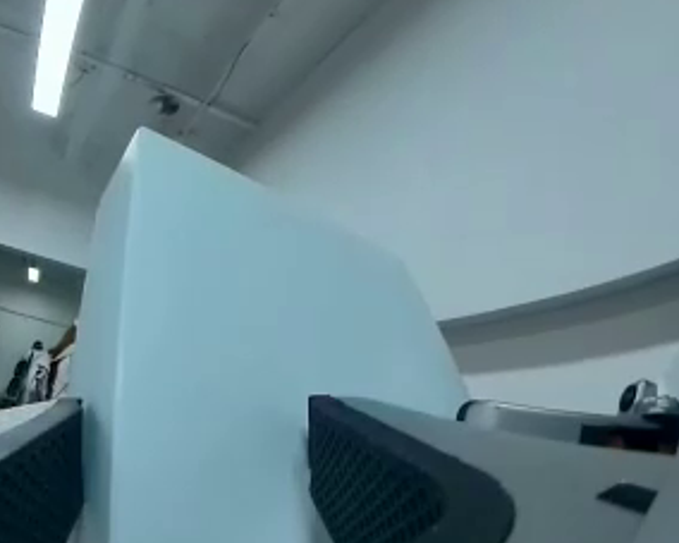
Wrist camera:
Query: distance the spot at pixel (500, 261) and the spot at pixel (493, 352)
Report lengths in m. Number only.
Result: 0.29
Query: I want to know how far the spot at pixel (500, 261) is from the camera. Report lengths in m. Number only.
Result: 1.09
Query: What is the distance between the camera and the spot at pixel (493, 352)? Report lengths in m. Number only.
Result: 1.19
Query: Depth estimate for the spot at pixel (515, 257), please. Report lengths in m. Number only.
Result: 1.07
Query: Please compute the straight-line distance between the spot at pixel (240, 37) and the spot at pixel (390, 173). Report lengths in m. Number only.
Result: 1.48
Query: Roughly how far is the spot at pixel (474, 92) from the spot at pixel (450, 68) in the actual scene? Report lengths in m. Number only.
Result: 0.18
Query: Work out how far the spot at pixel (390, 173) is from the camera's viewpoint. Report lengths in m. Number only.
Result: 1.48
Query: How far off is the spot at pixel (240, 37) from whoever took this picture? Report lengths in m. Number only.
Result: 2.01
